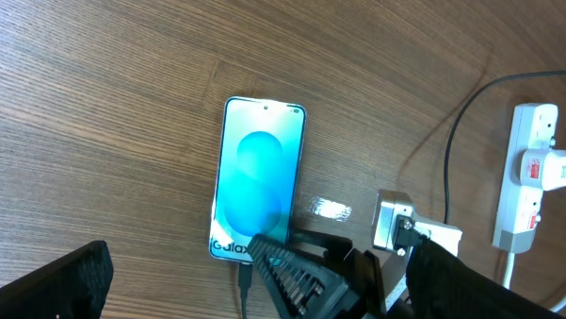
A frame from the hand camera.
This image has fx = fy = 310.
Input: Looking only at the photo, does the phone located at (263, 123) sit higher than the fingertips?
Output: yes
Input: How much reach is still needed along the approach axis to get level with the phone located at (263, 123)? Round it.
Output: approximately 18 centimetres
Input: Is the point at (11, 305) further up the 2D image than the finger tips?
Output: no
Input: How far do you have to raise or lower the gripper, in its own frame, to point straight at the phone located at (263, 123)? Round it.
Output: 2 centimetres down
